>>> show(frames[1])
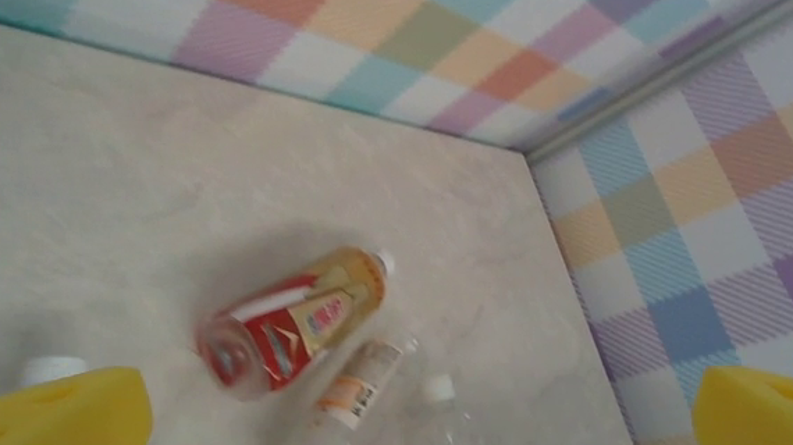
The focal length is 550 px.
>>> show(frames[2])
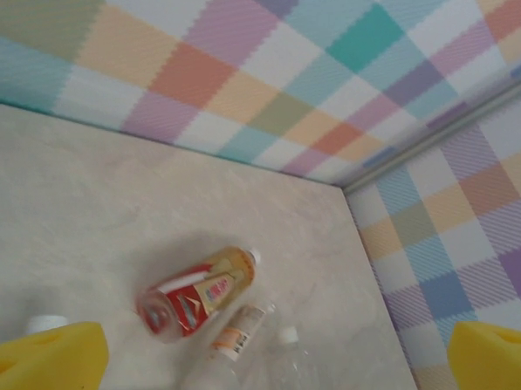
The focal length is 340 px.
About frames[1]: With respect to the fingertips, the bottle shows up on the left side of the frame.
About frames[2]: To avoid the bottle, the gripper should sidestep right.
